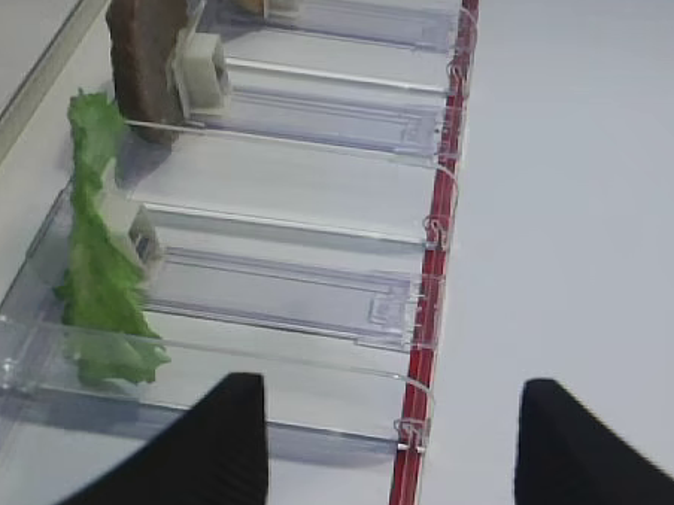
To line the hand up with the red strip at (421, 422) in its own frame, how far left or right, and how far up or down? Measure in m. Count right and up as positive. (0.009, -0.106)
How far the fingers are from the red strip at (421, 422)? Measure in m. 0.187
